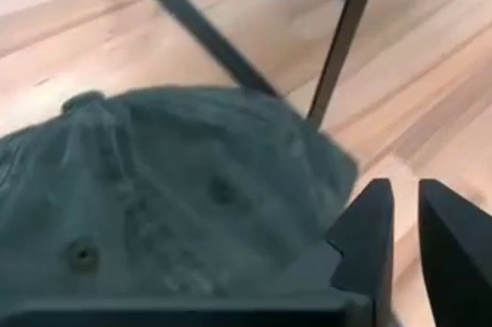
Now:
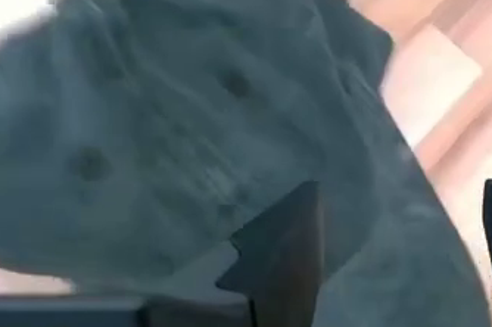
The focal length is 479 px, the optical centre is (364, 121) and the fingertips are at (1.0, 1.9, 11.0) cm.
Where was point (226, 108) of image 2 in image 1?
[209, 215]
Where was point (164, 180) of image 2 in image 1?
[147, 277]
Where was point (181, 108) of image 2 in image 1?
[170, 212]
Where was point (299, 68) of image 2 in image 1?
[282, 185]
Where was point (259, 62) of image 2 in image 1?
[247, 176]
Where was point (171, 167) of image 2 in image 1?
[155, 266]
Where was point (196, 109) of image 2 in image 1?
[184, 214]
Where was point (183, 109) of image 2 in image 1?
[171, 213]
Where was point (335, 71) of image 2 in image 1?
[313, 189]
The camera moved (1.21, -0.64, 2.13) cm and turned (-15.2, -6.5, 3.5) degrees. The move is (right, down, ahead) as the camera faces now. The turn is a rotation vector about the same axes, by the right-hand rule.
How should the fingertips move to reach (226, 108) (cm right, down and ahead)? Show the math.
Same point in image 1: (209, 215)
Lens distortion: small
With the camera's turn undone = (209, 215) rotated by (15.2, 6.5, -3.5) degrees = (271, 93)
Shift in x = 271 - 226 = 45 px
Pixels from centre = 271 - 364 = -93 px
Depth = (focal length * move right - pixels from centre * move ahead) / shift = (479 * 1.21 - (-93) * 2.13) / 45 = (579.59 - (-198.09)) / 45 = 777.68 / 45 = 17.3 cm
Right of the camera = (x - centre x) * depth / focal length = (226 - 364) * 17.3 / 479 = -5.0 cm
Down from the camera = (y - centre y) * depth / focal length = (108 - 121) * 17.3 / 479 = -0.5 cm
From the fingertips = (right, down, depth) - fingertips = (-5.0, -0.5, 17.3) - (1.0, 1.9, 11.0) = (-6.0, -2.4, 6.3) cm
If I closed now, would that point be between the fingertips? no
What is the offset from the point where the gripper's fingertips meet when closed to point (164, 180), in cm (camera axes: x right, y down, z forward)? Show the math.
Same point in image 1: (147, 277)
Lens distortion: small
With the camera's turn undone = (147, 277) rotated by (15.2, 6.5, -3.5) degrees = (224, 151)
Shift in x = 224 - 164 = 60 px
Pixels from centre = 224 - 364 = -140 px
Depth = (focal length * move right - pixels from centre * move ahead) / shift = (479 * 1.21 - (-140) * 2.13) / 60 = (579.59 - (-298.2)) / 60 = 877.79 / 60 = 14.6 cm
Right of the camera = (x - centre x) * depth / focal length = (164 - 364) * 14.6 / 479 = -6.1 cm
Down from the camera = (y - centre y) * depth / focal length = (180 - 121) * 14.6 / 479 = 1.8 cm
From the fingertips = (right, down, depth) - fingertips = (-6.1, 1.8, 14.6) - (1.0, 1.9, 11.0) = (-7.1, -0.1, 3.6) cm
If I closed now, would that point be between the fingertips? no
